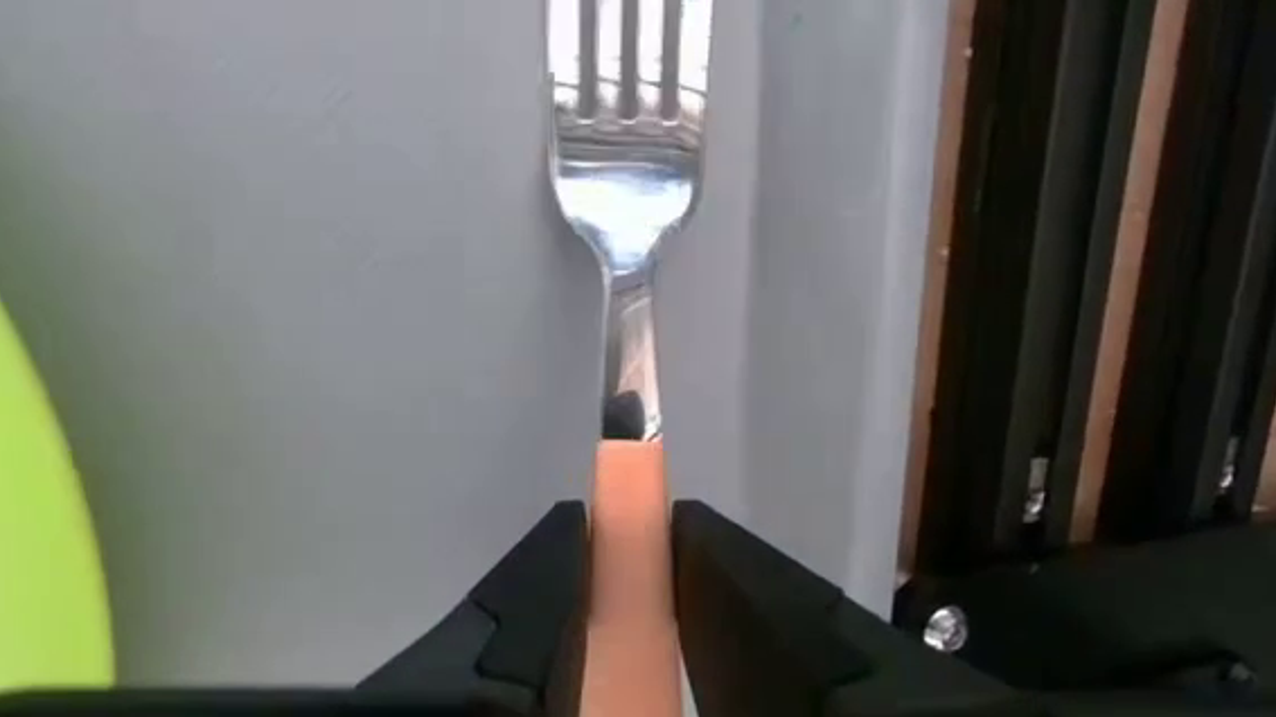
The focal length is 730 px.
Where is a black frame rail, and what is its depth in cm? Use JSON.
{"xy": [1060, 48], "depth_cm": 12.4}
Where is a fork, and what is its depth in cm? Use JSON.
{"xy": [630, 55], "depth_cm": 11.0}
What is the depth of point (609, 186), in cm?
11.1
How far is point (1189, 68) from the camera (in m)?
0.135
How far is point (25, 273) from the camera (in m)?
0.103
